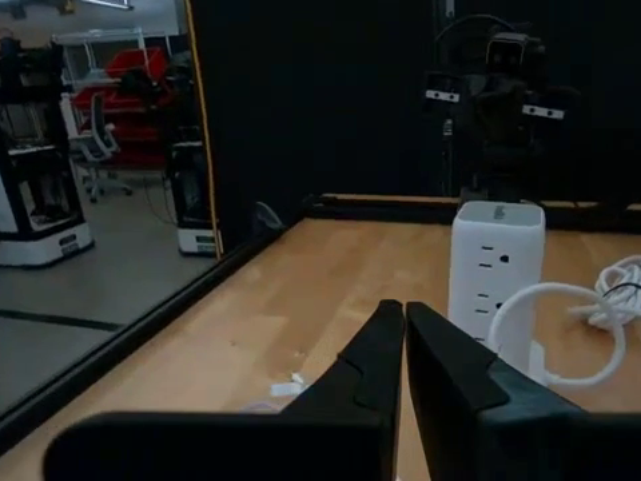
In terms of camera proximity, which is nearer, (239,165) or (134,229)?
(239,165)

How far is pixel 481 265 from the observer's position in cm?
29.6

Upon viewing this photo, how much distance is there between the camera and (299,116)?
136.7cm

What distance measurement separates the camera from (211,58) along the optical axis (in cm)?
142.1

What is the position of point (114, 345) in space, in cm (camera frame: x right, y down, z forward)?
(-19.6, 10.1, 43.0)

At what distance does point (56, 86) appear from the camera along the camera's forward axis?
109.24 inches

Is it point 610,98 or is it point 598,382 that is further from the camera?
point 610,98

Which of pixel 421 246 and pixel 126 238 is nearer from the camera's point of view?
pixel 421 246

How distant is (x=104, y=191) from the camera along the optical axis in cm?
472.4

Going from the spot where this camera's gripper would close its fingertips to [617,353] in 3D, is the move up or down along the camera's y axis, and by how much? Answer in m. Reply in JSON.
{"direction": "down", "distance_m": 0.071}

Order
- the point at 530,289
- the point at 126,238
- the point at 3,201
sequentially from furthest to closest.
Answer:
the point at 126,238
the point at 3,201
the point at 530,289

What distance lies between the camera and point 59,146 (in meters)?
2.986

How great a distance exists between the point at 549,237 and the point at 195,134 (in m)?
2.493

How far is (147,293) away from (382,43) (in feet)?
6.223

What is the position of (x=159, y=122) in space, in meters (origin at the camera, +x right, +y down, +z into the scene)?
(-0.978, -0.724, 2.749)

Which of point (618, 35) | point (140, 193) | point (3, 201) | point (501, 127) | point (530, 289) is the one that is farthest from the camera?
point (140, 193)

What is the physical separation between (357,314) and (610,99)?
3.363 ft

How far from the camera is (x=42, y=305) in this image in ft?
7.961

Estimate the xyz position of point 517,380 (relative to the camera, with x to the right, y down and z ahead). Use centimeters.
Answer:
(3.0, 2.1, 6.3)

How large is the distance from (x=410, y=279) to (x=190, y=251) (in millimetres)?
2626

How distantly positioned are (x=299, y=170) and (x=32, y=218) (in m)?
2.345

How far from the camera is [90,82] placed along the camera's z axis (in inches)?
159.67

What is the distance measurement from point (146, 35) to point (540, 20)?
157.18 inches

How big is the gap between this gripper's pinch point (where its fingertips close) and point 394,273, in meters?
0.464

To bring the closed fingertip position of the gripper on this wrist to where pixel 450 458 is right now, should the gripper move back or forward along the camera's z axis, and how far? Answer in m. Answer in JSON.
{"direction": "back", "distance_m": 0.040}

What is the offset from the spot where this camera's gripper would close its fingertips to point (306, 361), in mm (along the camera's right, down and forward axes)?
(-32, 92, 296)

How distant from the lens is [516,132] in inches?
20.11
